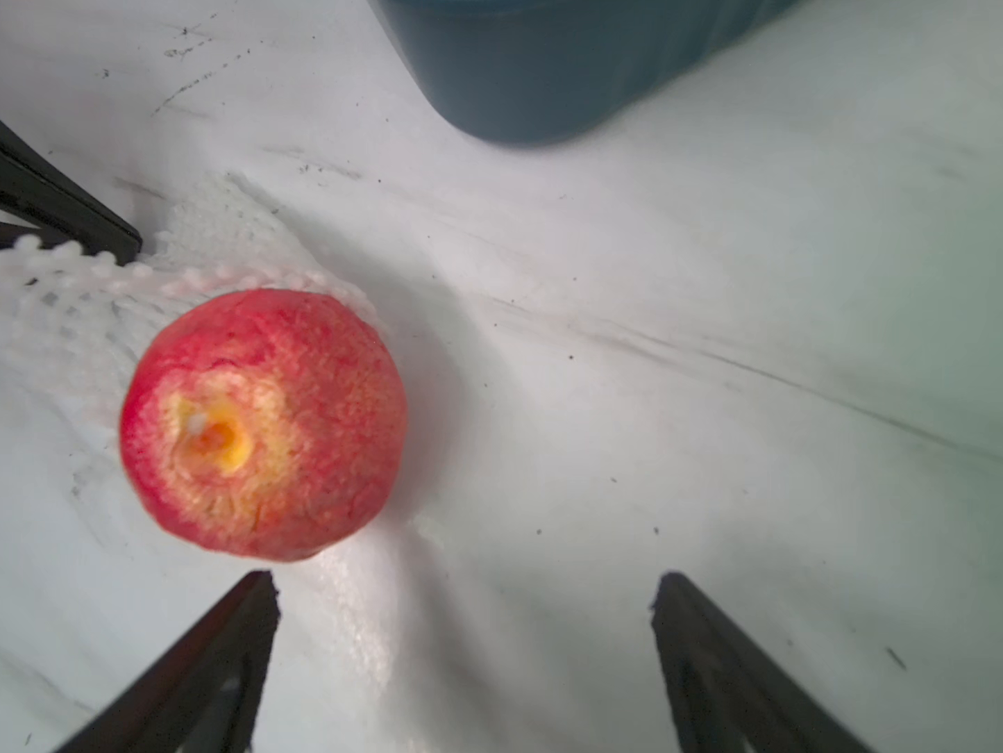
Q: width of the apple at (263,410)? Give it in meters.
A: around 0.060 meters
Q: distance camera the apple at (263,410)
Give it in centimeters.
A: around 9.5 centimeters
